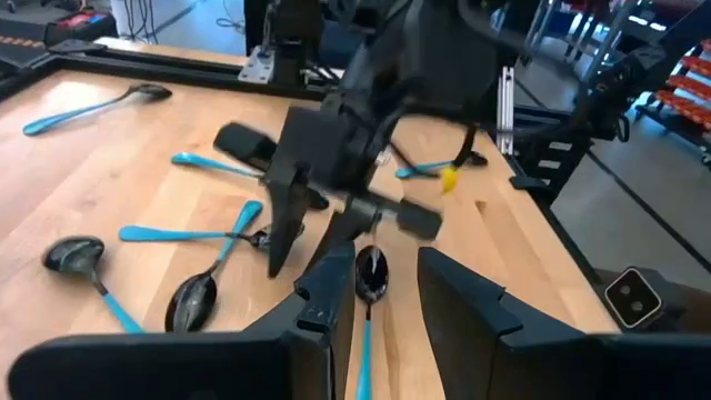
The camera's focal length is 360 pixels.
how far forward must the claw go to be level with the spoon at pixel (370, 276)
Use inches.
7.3
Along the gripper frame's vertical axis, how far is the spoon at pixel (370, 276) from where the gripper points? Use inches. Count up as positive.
-4.5
